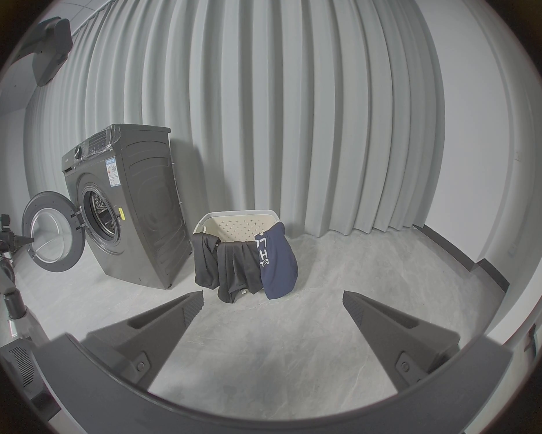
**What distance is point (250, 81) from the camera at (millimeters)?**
734

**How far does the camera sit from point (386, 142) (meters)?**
0.862

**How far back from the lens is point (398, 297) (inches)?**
24.1

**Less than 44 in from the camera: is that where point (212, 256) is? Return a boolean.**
True

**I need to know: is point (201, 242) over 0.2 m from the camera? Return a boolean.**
True

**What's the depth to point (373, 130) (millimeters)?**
876

